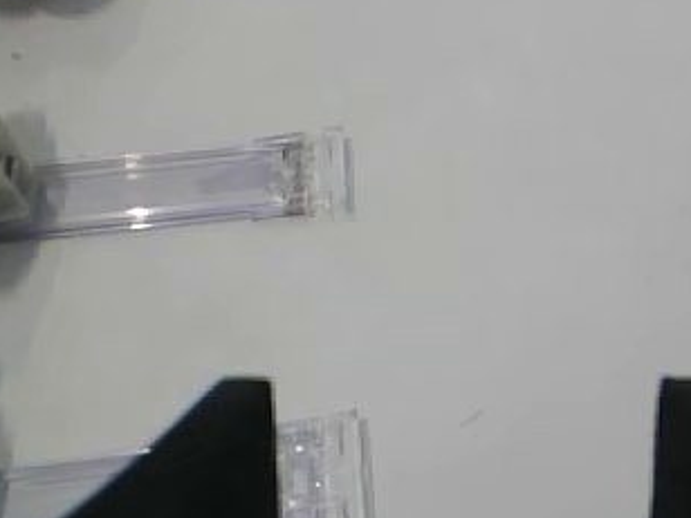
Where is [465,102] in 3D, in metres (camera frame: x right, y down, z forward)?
(0.049, -0.064, 0.440)

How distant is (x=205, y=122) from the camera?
44.9 cm

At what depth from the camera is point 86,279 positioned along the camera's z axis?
40.9cm

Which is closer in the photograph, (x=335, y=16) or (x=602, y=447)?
(x=602, y=447)

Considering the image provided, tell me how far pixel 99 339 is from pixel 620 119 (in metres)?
0.21

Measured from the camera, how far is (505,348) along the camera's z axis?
1.214 ft

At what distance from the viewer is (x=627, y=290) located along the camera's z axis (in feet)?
1.24

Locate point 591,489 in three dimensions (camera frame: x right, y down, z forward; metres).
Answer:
(0.076, 0.072, 0.337)

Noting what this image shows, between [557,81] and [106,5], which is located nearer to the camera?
[557,81]

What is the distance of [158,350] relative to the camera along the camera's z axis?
1.268 ft

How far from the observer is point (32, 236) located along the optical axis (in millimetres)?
423

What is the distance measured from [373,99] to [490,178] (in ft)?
0.21

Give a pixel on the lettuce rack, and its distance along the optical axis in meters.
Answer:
[317,474], 0.351 meters

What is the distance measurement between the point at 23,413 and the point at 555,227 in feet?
0.63

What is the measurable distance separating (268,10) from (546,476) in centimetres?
24.8

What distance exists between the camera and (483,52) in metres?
0.46

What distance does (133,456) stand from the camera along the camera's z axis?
0.36 m

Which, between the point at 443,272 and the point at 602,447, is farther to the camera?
the point at 443,272
